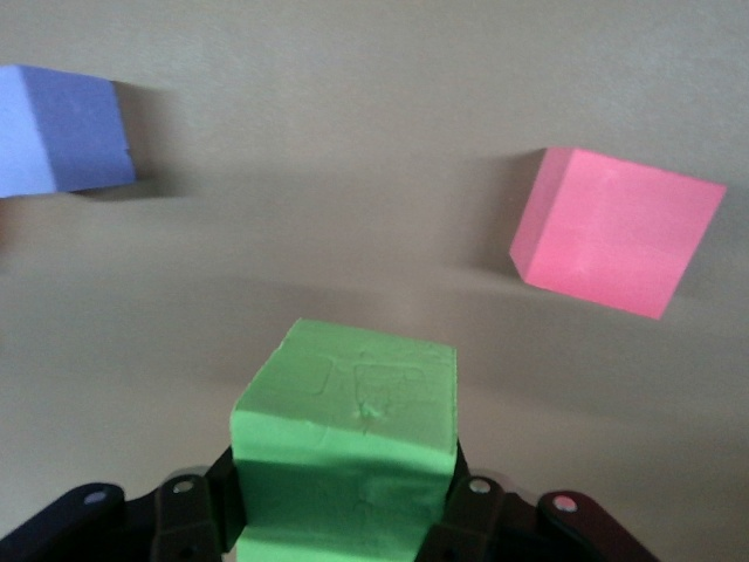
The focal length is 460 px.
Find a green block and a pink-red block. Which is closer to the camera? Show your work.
Green block: at (344, 432), depth ≈ 11.5 cm
Pink-red block: at (610, 233), depth ≈ 18.6 cm
Comparison: 11.5 < 18.6
Answer: green block
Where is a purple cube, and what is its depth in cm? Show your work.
Position in the image: (63, 141)
Endpoints: (67, 73), (67, 191)
Size in pixels = 191 − 73 = 118 px
Actual size ≈ 6.1 cm
Depth = focal length × actual size ÷ size in pixels = 460 × 6.1 ÷ 118 = 23.8 cm
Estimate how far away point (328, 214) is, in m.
0.264
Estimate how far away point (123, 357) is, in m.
0.322
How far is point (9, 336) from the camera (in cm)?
33.4
